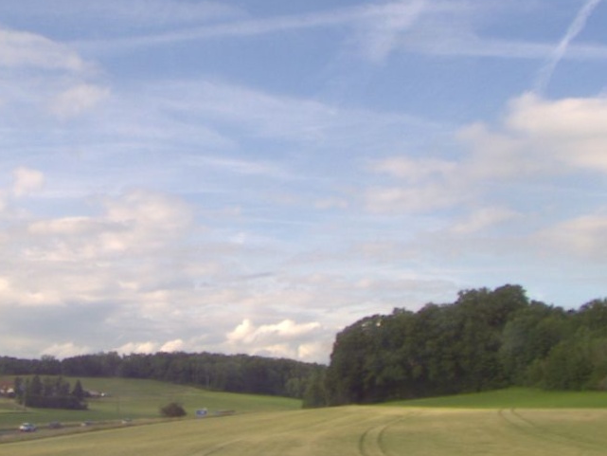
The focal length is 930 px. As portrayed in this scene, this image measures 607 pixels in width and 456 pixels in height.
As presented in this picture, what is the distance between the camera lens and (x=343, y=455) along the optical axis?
7245 centimetres

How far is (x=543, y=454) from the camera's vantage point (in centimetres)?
6691

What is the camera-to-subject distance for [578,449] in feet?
229

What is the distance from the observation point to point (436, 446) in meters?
80.8

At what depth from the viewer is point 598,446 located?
236 feet

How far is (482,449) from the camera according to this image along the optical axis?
73726 mm
